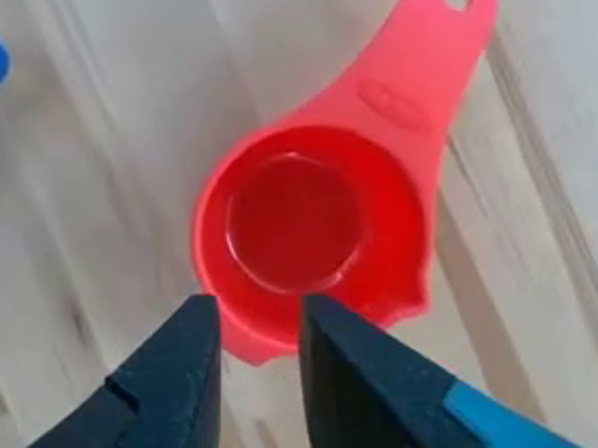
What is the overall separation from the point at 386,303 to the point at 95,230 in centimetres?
11.1

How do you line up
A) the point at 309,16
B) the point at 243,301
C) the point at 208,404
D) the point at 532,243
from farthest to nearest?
the point at 532,243, the point at 309,16, the point at 243,301, the point at 208,404

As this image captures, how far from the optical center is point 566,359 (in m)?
0.288

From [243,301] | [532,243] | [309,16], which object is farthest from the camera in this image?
[532,243]

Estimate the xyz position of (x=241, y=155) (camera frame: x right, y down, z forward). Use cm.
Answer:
(-1.9, -2.2, 21.9)

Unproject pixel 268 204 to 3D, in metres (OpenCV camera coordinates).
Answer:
(-0.012, -0.007, 0.264)

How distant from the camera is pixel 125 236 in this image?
26.2 centimetres

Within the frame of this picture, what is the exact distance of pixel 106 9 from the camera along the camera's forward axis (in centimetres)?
25.1

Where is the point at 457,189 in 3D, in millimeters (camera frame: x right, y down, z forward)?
(59, -13, 275)

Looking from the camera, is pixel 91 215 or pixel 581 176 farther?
pixel 581 176

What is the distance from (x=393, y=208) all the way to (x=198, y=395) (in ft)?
0.599

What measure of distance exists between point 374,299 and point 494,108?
0.088 metres

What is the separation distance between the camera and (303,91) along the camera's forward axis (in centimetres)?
26.3

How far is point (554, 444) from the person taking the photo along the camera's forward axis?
6.7cm

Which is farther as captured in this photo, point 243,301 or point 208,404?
point 243,301

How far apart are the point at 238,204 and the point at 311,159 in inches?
1.26

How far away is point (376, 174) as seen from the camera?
0.245 metres

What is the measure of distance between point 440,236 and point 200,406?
0.708ft

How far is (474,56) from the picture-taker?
0.228 metres

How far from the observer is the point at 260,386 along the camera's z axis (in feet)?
0.902

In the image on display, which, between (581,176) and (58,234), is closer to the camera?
(58,234)

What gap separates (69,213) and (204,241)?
0.067 metres

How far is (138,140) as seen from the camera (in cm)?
25.8
